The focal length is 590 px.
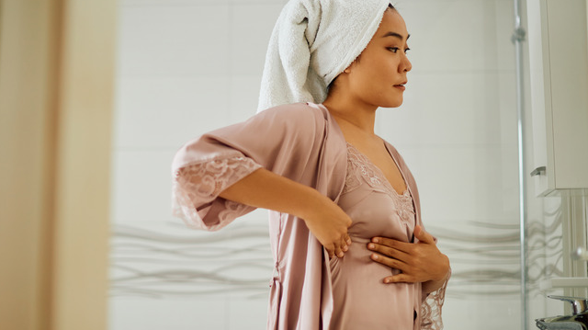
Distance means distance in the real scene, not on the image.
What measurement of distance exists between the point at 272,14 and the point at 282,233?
134 centimetres

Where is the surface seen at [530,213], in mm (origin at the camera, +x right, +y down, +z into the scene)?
(819, 169, 2056)

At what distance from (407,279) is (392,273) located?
0.09ft

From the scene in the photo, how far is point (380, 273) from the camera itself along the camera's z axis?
1059 mm

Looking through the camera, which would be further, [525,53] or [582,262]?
[525,53]

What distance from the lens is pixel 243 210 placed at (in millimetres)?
978

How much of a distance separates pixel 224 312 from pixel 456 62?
1.24m

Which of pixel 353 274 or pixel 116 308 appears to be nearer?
pixel 353 274

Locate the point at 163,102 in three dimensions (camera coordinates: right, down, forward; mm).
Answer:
(-489, -235, 2202)

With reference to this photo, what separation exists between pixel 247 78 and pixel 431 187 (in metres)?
0.79

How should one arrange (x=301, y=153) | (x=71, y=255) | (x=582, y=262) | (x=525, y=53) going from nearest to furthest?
(x=71, y=255), (x=301, y=153), (x=582, y=262), (x=525, y=53)

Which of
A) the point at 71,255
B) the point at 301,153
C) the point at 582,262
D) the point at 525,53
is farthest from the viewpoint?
the point at 525,53

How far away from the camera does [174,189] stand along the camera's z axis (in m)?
0.93

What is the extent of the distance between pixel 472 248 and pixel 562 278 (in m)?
0.63

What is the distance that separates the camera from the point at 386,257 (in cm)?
106

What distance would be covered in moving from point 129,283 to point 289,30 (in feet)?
4.32

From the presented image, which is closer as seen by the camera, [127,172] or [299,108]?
[299,108]

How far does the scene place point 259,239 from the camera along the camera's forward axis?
212 centimetres

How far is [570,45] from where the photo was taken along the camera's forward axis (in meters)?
1.57

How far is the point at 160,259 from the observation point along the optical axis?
213 centimetres

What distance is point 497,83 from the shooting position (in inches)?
85.1

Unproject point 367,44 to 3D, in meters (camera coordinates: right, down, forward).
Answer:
(0.15, -0.24, 1.18)

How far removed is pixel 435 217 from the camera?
212 centimetres
